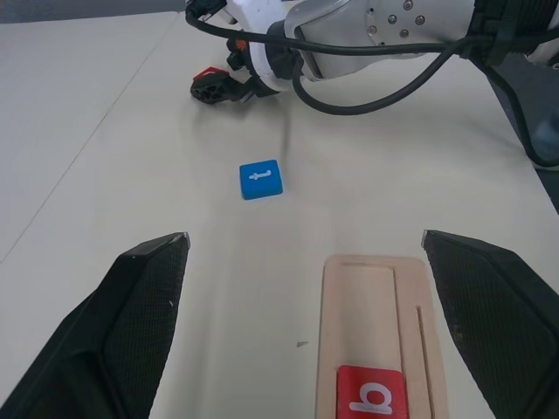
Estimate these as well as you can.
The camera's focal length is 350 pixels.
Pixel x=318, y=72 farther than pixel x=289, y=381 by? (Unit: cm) 7.0
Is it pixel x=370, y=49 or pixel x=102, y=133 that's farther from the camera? pixel x=102, y=133
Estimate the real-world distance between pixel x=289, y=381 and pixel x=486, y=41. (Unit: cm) 23.4
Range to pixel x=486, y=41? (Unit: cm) 20.5
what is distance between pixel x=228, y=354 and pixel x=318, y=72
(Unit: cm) 21.5
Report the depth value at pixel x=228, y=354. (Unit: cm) 21.0
